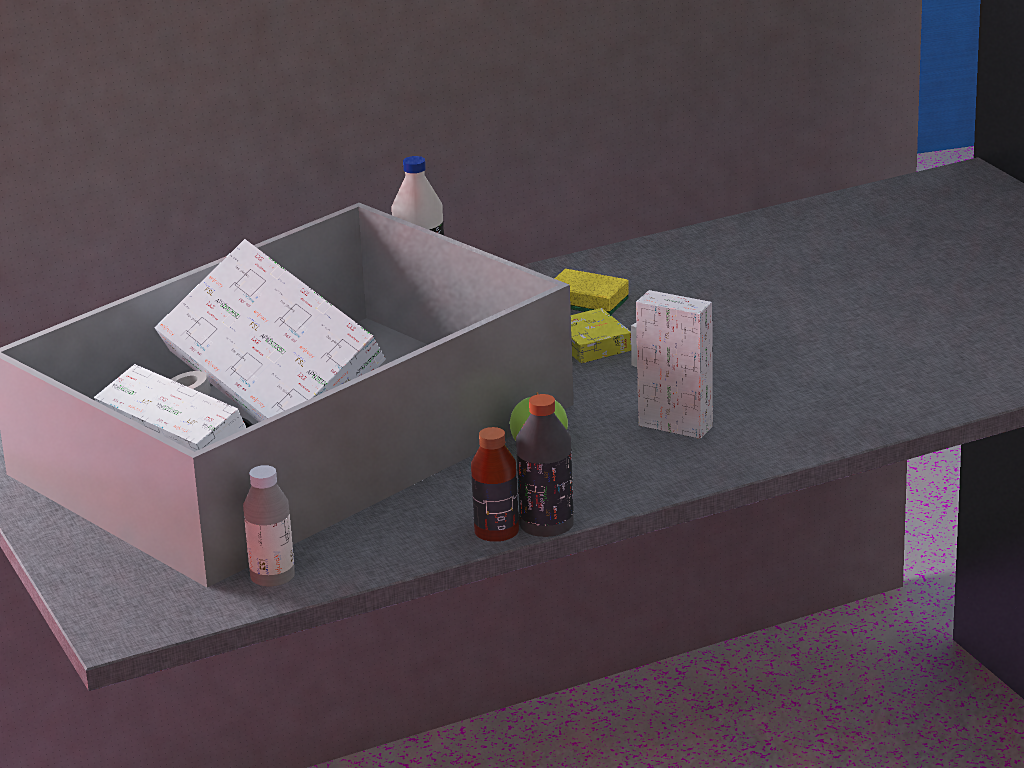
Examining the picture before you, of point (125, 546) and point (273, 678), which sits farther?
point (273, 678)

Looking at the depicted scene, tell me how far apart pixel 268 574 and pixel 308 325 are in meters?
0.369

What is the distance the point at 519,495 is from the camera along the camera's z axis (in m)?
3.099

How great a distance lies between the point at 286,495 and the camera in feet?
10.082

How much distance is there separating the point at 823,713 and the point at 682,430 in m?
1.146

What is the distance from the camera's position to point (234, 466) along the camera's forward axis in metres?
2.999

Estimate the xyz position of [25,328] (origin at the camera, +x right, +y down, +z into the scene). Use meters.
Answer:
(-0.681, -0.078, 3.699)

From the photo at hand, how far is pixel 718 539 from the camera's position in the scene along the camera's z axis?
4410mm

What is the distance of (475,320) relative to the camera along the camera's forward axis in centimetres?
346.3

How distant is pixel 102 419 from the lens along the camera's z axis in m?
3.066

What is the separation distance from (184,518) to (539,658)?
4.692ft

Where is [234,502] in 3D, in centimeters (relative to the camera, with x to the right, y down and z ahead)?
(-31.7, 13.5, 301.7)

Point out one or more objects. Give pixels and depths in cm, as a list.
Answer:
- bottle [268, 529]: 299.0 cm

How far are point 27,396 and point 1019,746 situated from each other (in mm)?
1814

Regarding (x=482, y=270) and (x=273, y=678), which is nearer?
(x=482, y=270)

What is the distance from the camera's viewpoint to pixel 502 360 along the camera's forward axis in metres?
3.269

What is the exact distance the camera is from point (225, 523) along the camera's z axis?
3.017m

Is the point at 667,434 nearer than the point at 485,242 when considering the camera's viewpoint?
Yes
